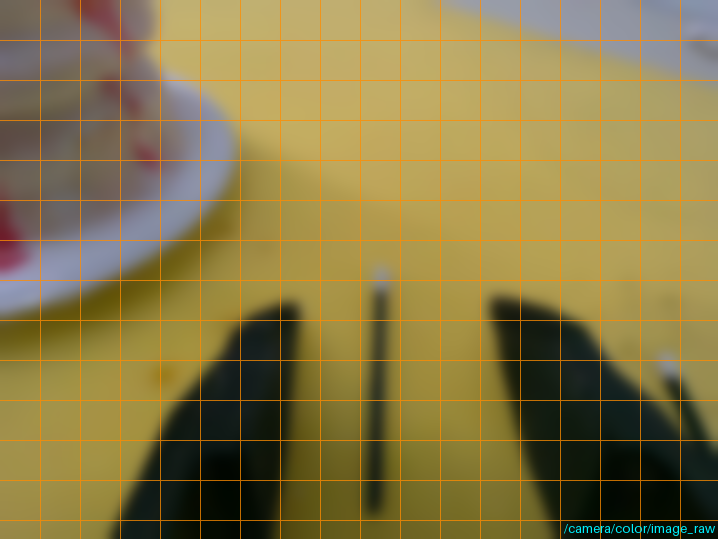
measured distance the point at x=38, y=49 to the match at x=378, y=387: 9.1 cm
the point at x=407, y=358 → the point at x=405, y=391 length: 0.8 cm
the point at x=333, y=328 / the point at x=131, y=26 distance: 8.1 cm
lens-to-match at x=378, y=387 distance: 9.6 cm
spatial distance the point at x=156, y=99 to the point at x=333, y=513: 10.8 cm
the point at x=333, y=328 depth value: 10.6 cm
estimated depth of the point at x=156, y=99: 11.5 cm
